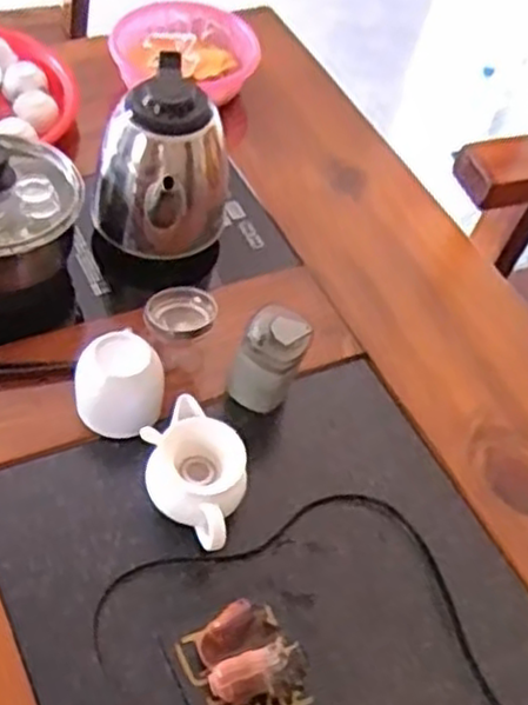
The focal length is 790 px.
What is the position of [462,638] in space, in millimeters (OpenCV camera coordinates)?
(155, 226, 619)

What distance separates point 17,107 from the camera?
93.3 cm

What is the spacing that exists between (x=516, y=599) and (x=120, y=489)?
0.335 metres

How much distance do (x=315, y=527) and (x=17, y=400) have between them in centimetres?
28.6

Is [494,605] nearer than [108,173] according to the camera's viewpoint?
Yes

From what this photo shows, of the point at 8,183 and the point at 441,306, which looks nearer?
the point at 8,183

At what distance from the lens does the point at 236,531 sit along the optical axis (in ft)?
2.095

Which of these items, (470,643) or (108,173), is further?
(108,173)

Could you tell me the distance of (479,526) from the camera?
0.690 meters

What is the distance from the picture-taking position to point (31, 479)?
2.091ft

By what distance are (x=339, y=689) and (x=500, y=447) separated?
28.0 centimetres

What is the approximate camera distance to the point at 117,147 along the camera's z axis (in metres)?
0.788

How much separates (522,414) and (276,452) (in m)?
0.239

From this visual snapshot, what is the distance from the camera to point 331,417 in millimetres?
739

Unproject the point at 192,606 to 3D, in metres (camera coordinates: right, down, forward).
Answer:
(-0.055, 0.198, 0.591)

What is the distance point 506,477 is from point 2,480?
1.441 feet

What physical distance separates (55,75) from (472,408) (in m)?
0.594

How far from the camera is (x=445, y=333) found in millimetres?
843

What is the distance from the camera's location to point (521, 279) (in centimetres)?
141.9

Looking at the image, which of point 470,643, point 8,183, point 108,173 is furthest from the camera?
point 108,173

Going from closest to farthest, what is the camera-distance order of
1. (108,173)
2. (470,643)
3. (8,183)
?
(470,643), (8,183), (108,173)

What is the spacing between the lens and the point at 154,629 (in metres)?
0.571

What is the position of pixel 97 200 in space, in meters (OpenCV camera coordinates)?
(-0.173, -0.150, 0.825)
